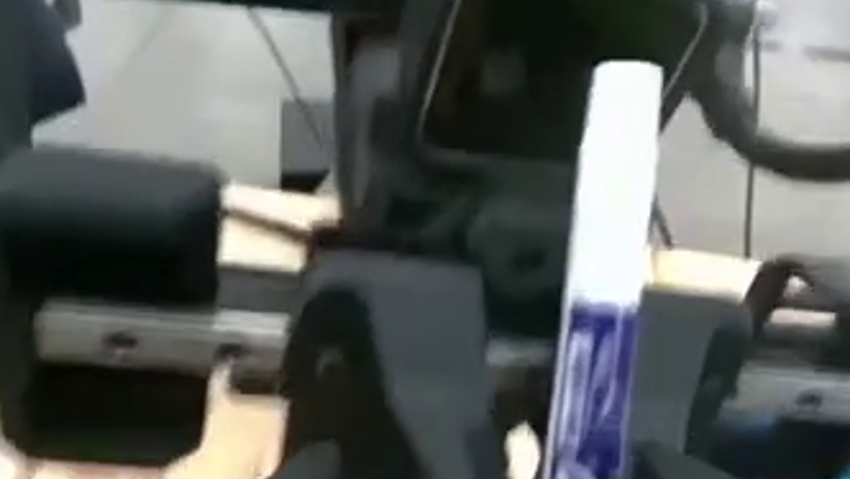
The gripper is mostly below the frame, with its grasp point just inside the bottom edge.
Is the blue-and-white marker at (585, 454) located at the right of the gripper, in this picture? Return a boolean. true
